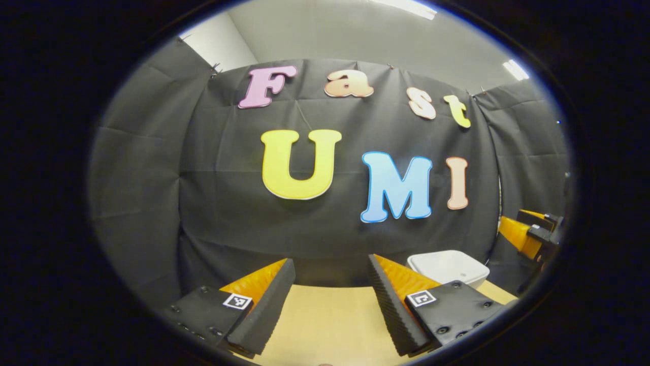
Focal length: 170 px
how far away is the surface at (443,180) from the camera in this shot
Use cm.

61.8

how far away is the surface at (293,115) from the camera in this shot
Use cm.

62.8

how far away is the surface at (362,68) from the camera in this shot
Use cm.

62.7

